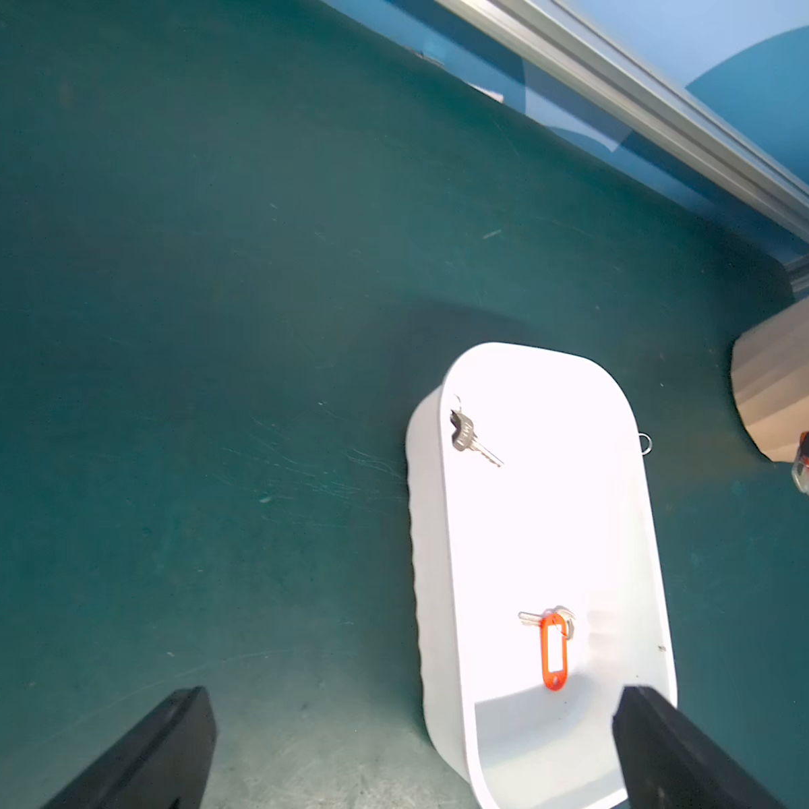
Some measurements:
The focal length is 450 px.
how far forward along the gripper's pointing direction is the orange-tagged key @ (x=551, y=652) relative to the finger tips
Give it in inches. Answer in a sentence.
Along the tool axis, the orange-tagged key @ (x=551, y=652) sits beyond the tool tip by 5.9 in.

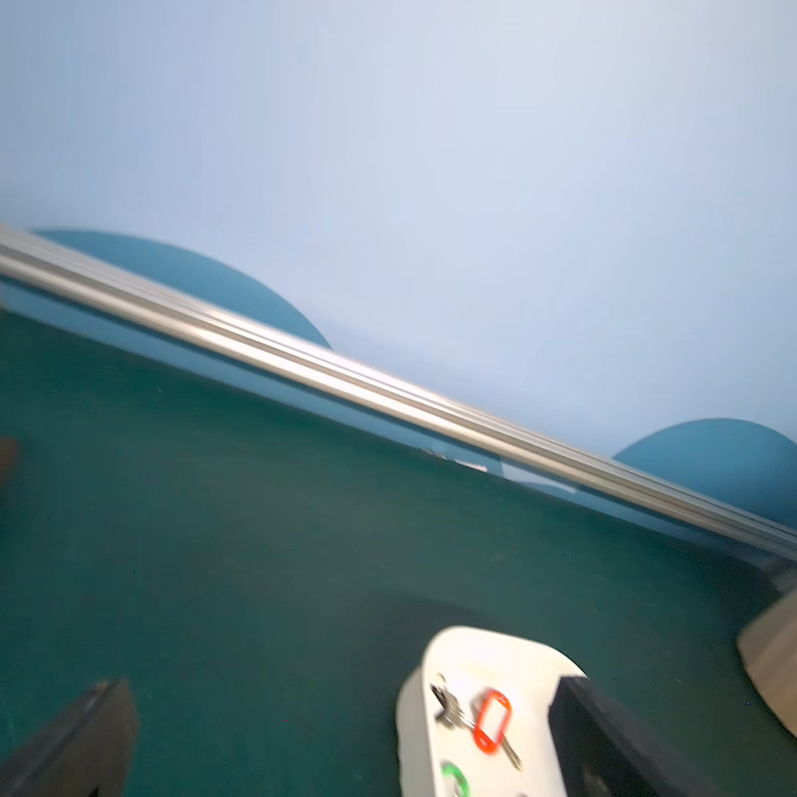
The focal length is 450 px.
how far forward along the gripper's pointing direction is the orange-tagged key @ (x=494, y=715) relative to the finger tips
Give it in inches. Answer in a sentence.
Along the tool axis, the orange-tagged key @ (x=494, y=715) sits beyond the tool tip by 5.6 in.

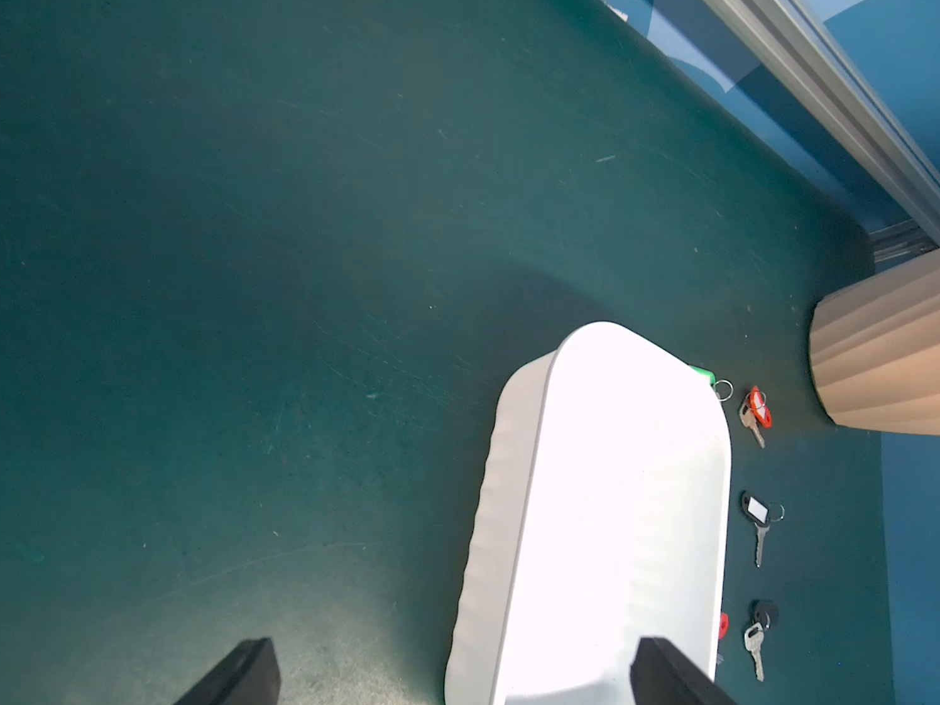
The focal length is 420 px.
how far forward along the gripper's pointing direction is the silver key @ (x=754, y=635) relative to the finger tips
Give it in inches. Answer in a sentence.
Along the tool axis, the silver key @ (x=754, y=635) sits beyond the tool tip by 7.3 in.

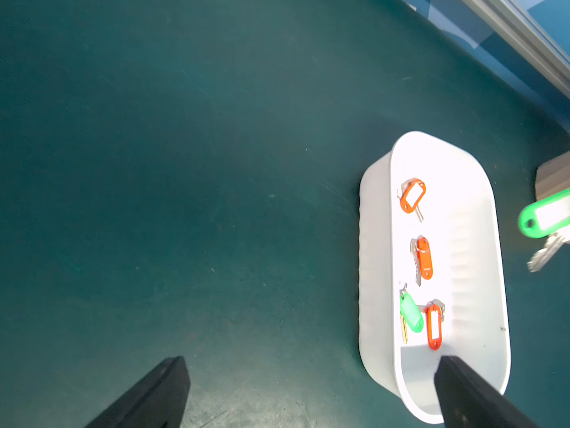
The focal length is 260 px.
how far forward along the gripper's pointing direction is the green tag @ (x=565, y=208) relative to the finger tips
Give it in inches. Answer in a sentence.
Along the tool axis, the green tag @ (x=565, y=208) sits beyond the tool tip by 3.2 in.

